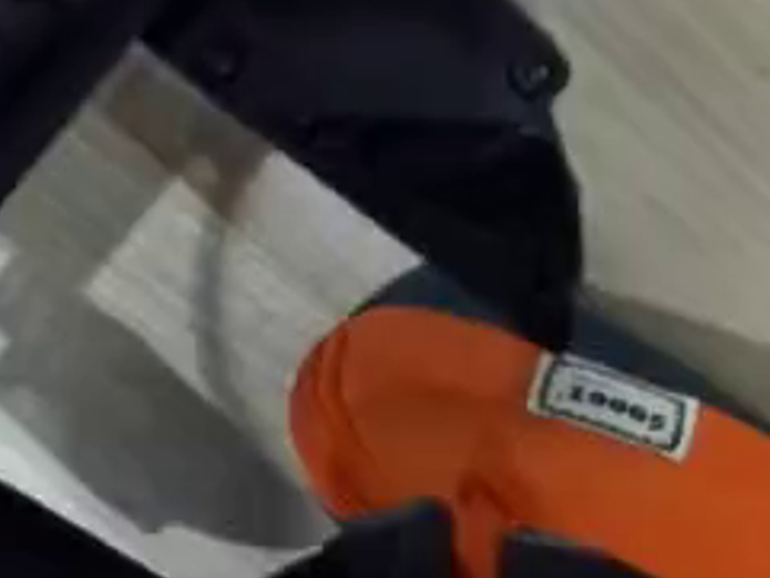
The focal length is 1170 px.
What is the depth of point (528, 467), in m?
0.238
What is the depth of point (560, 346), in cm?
22.6
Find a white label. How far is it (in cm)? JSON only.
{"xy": [583, 391], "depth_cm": 25.9}
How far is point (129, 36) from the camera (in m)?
0.151
